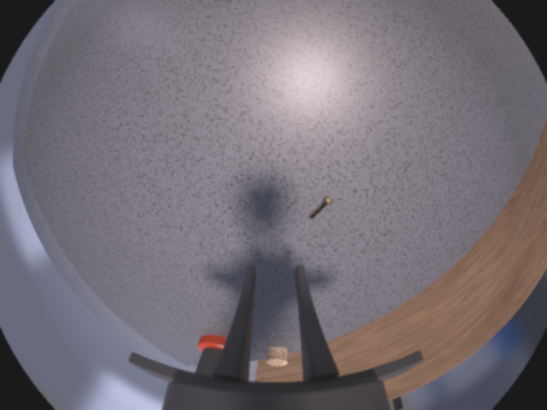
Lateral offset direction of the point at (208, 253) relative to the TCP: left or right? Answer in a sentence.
To center on the point at (208, 253), the arm must translate left.
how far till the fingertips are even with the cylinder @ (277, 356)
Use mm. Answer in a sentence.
The remaining forward travel before the fingers are even with the cylinder @ (277, 356) is 16 mm.
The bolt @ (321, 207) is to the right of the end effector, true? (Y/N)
Y
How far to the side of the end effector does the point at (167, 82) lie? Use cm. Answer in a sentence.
With respect to the gripper tips, the lateral displacement of the point at (167, 82) is 9.7 cm left.
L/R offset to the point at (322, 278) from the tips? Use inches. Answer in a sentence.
I need to move sideways to line up with the point at (322, 278), and the move is 2.0 in right.
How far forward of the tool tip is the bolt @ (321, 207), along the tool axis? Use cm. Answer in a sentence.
In the gripper's forward direction, the gap from the tips to the bolt @ (321, 207) measures 5.0 cm.
